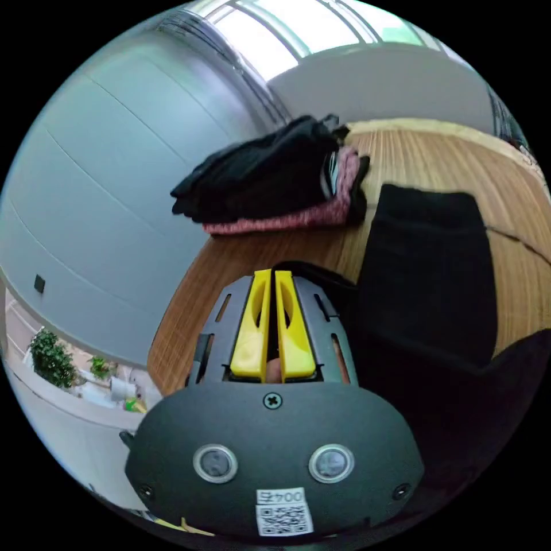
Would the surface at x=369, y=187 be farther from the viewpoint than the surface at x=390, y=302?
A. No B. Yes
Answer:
B. Yes
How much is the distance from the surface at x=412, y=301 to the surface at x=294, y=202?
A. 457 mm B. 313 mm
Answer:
B. 313 mm
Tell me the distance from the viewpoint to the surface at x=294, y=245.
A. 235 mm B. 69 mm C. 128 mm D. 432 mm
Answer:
D. 432 mm
